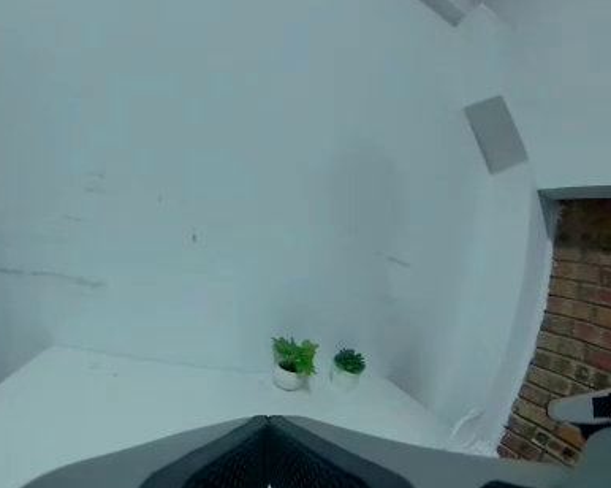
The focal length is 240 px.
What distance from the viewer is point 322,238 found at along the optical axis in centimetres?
49.1

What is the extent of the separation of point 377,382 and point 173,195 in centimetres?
59.9

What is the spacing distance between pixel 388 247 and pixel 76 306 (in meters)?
0.657

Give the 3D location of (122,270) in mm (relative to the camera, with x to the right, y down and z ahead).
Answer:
(-315, 32, 341)

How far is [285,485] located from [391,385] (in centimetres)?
55.1

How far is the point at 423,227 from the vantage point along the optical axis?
23.79 inches

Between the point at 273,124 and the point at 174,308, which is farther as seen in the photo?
the point at 273,124

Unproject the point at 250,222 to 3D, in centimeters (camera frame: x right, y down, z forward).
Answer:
(-9.9, -4.1, 43.6)

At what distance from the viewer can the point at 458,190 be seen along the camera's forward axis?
67.0cm

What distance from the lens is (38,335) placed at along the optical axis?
0.257m

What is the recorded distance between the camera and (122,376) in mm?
272

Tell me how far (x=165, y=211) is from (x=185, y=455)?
406 mm

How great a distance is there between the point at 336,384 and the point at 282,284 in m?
0.241

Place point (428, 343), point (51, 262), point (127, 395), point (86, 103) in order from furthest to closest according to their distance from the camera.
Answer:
1. point (428, 343)
2. point (86, 103)
3. point (51, 262)
4. point (127, 395)

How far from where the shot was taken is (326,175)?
50.2cm

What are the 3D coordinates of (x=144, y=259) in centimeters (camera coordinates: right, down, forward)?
(-27.6, 1.6, 35.8)

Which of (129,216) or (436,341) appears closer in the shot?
(129,216)

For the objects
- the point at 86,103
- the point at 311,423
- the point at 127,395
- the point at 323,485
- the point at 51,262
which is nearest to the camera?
the point at 323,485

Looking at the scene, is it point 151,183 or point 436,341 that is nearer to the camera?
point 151,183

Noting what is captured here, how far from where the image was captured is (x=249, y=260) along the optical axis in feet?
1.416

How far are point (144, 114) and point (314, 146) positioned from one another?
1.075ft

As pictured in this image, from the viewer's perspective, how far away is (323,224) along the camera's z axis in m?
0.493

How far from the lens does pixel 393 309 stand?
560 mm
